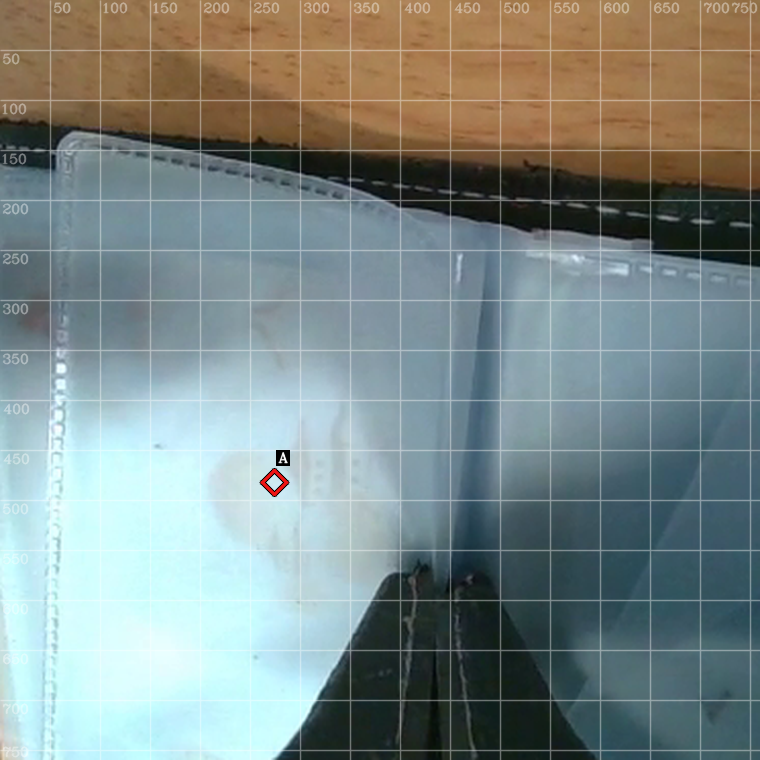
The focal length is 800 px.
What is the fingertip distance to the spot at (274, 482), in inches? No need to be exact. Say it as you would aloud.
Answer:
One inch
